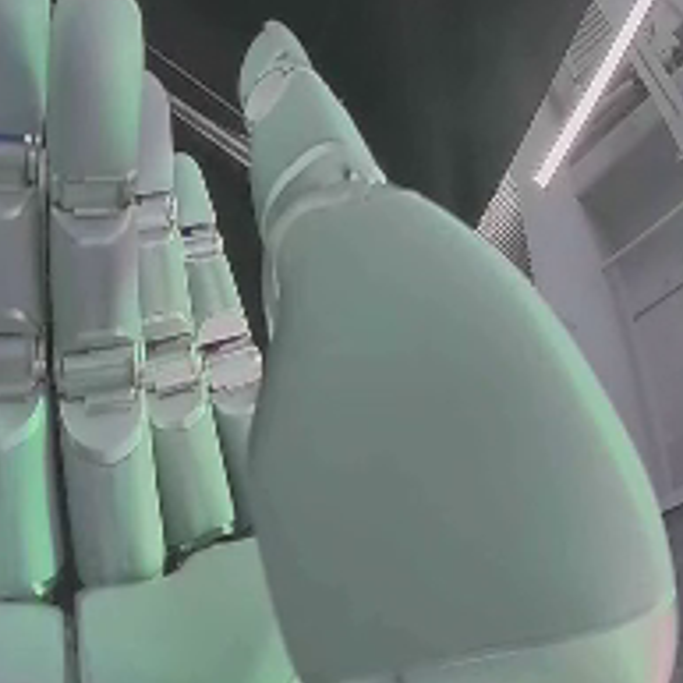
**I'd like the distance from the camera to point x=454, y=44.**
That's 119.5 cm.

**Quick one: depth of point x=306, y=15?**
It's 108.5 cm away.

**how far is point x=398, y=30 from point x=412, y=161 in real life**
Roughly 32.1 cm.

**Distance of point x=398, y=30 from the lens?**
Its depth is about 114.9 cm.

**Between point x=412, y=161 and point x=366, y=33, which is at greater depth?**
Point x=412, y=161 is further.

